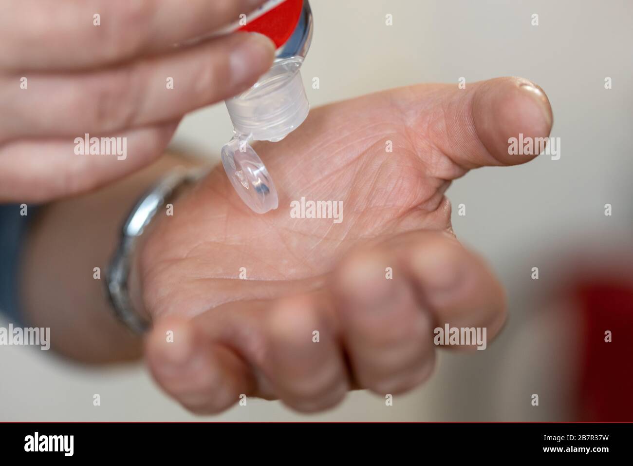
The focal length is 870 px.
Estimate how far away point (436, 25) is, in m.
0.361
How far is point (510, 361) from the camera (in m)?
0.358
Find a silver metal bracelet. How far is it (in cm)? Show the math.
Pixel: (131, 242)
Edge pixels: (114, 312), (175, 169)
Span in pixels = sqrt((175 - 114)^2 + (312 - 169)^2) = 155 px
True span ≈ 4.9 cm
Depth = focal length * true span / span in pixels = 870 * 4.9 / 155 = 27.5 cm
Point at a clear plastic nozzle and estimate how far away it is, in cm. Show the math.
Pixel: (263, 124)
Edge pixels: (242, 199), (285, 59)
Span in pixels = sqrt((285 - 242)^2 + (199 - 59)^2) = 146 px
True span ≈ 3.8 cm
Depth = focal length * true span / span in pixels = 870 * 3.8 / 146 = 22.6 cm
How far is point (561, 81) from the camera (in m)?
0.357
